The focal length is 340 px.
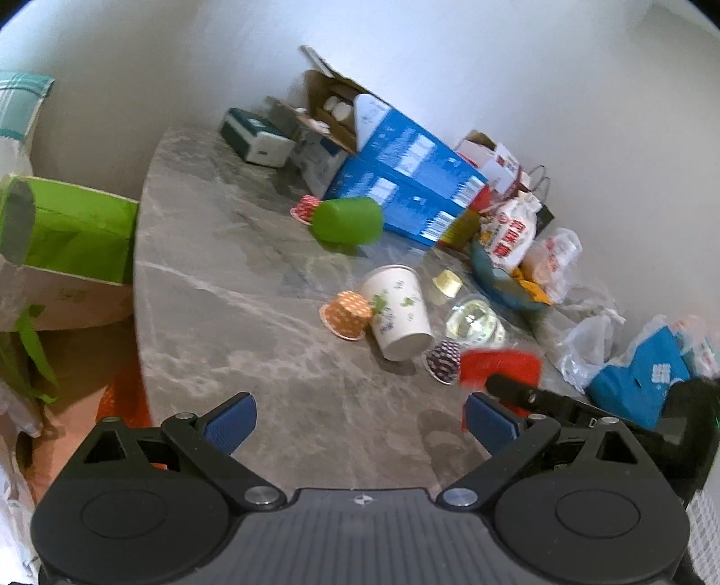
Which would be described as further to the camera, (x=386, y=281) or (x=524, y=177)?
(x=524, y=177)

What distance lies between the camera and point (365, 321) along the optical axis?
319mm

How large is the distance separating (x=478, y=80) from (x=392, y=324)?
79.4 centimetres

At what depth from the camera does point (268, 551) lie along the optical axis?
0.142 feet

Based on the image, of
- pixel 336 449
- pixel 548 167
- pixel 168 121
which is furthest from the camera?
pixel 548 167

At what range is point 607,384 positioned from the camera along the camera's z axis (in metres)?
0.598

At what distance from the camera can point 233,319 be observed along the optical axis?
0.257m

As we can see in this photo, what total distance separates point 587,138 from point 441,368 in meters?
1.110

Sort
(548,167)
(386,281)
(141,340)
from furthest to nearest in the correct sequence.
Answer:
1. (548,167)
2. (386,281)
3. (141,340)

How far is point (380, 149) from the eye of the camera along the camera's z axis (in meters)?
0.482

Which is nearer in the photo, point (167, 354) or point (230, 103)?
point (167, 354)

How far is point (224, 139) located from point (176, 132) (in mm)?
104

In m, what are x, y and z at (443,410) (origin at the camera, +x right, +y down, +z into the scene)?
(0.083, 0.095, 0.324)

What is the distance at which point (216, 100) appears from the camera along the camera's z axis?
506mm

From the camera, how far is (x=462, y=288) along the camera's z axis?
63.4 centimetres

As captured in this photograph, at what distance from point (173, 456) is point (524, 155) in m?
1.237

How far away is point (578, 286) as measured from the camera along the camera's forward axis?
718mm

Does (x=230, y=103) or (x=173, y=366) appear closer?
(x=173, y=366)

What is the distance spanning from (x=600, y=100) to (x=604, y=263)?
0.626 meters

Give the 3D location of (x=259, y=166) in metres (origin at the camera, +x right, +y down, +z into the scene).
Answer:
(-0.175, -0.261, 0.527)

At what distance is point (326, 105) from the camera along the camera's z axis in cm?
58.8

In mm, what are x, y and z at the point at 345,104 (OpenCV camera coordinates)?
(-28, -396, 540)

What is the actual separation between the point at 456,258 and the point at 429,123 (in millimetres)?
369
